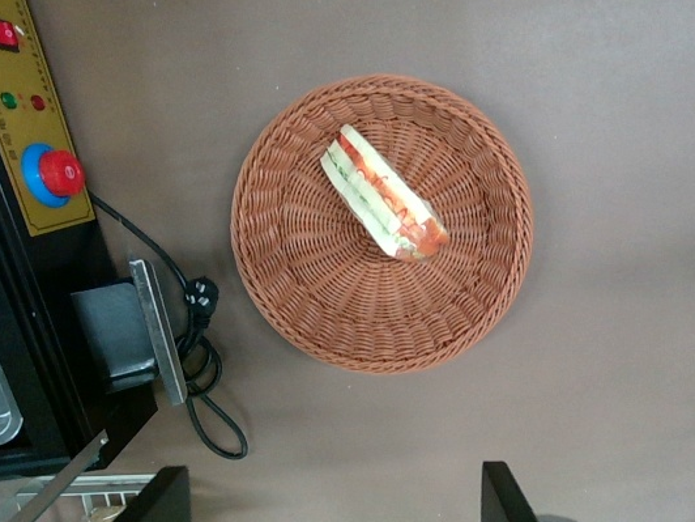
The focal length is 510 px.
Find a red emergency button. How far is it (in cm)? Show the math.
Location: (60, 172)
Edges: (39, 174), (84, 174)
Span in the image = 84 - 39 = 45 px
Physical span ≈ 3.7 cm
Depth = focal length · physical span / span in the image = 510 · 3.7 / 45 = 41.9 cm
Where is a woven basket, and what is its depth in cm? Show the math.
Location: (366, 310)
Edges: (239, 176), (524, 271)
Span in the image = √((524 - 239)² + (271 - 176)²) = 300 px
Physical span ≈ 29.1 cm
Depth = focal length · physical span / span in the image = 510 · 29.1 / 300 = 49.5 cm
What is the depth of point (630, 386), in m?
0.59
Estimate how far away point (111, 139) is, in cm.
51.3
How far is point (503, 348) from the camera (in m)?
0.58
